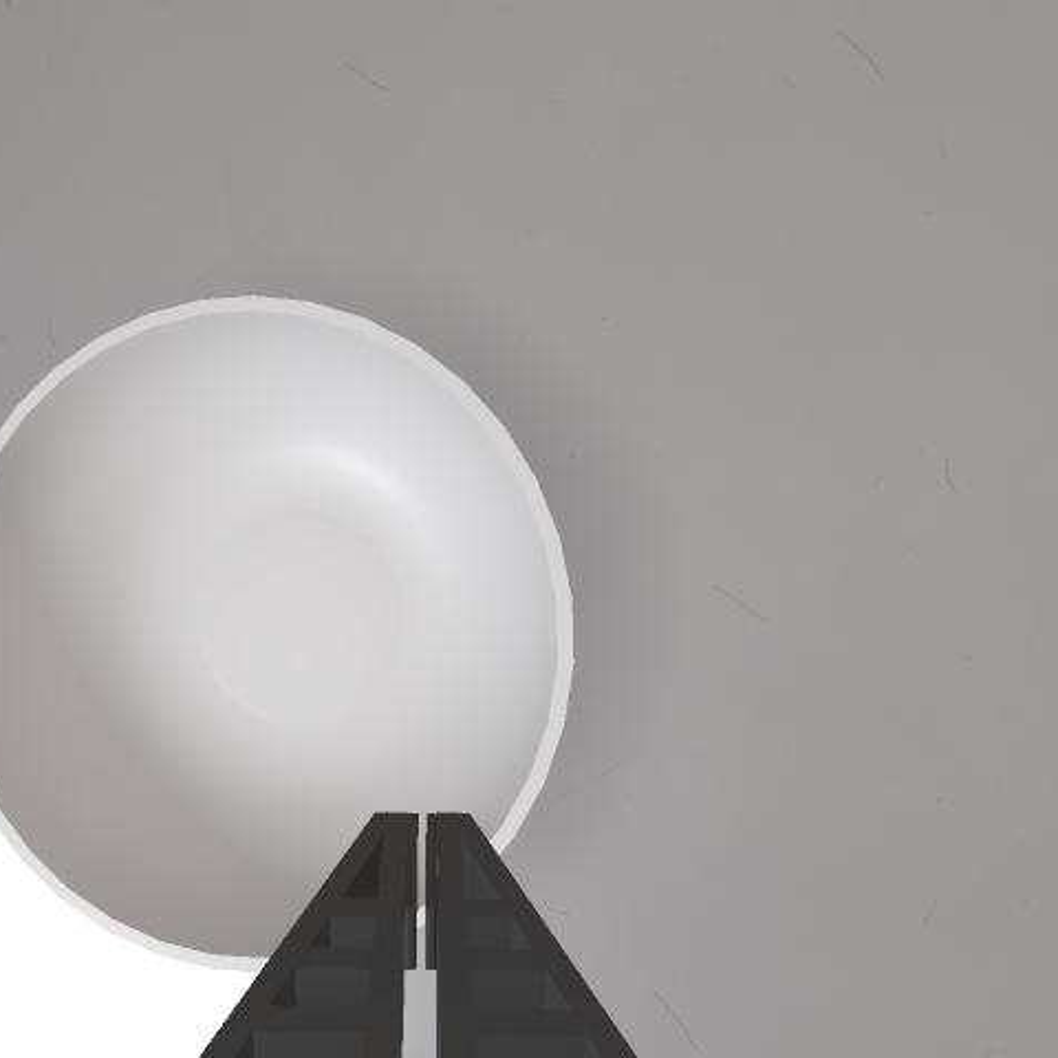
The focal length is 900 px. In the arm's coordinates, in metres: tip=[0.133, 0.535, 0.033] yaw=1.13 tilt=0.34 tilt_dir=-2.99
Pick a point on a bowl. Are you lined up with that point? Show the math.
Bowl: at (247, 618)
Spot straight below the gripper: (492, 724)
Offset right in the picture: about -0.063 m
Offset up in the picture: about 0.021 m
Picture right, in the arm's axes = (cos(yaw), sin(yaw)) = (cos(1.13), sin(1.13)) = (0.427, 0.904)
Picture up, in the arm's axes = (-sin(yaw), cos(yaw)) = (-0.904, 0.427)
Move = offset right * picture right + offset up * picture up = -0.063 * (0.427, 0.904) + 0.021 * (-0.904, 0.427) = (-0.046, -0.048) m
New position = tip + move = (0.133, 0.535) + (-0.046, -0.048) = (0.087, 0.487) m
Distance to move = sqrt((-0.046)^2 + (-0.048)^2) = 0.066 m
Lined up (within 0.02 m)? 0.066 >= 0.02, so no
